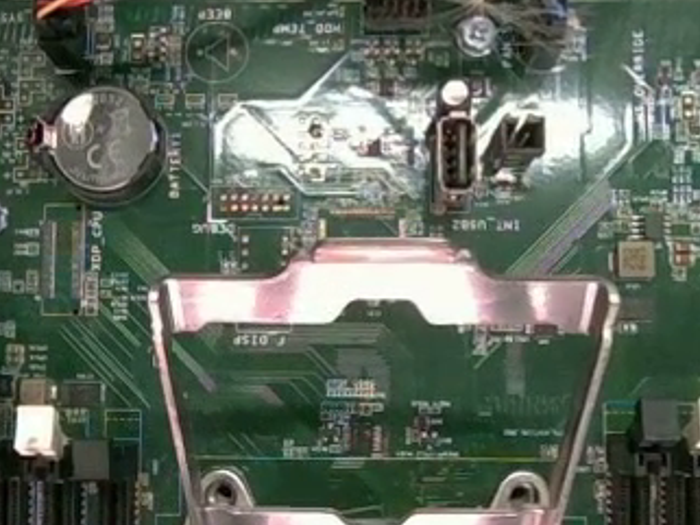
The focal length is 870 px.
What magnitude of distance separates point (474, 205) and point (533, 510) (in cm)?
5.8

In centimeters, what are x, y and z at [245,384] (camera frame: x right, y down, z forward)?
(-2.0, 2.3, 16.1)

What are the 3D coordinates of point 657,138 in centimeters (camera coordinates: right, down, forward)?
(5.9, -2.3, 16.9)

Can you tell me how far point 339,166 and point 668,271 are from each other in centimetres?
6.5

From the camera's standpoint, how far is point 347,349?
162 mm

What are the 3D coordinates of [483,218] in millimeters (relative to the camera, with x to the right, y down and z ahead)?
(25, -8, 166)

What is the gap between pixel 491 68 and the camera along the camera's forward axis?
17.1 centimetres

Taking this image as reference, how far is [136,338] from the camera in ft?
0.532

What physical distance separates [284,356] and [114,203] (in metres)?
0.044

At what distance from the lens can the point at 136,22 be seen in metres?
0.173

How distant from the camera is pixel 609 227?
0.545ft

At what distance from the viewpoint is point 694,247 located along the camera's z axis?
16.5 centimetres

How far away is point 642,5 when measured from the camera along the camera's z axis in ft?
0.569

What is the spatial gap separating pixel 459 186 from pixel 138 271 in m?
0.062

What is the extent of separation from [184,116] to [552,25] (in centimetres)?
7.0

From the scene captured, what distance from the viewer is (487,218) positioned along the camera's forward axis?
0.166 meters

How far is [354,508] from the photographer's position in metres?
0.157

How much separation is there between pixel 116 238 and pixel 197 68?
3.7 cm
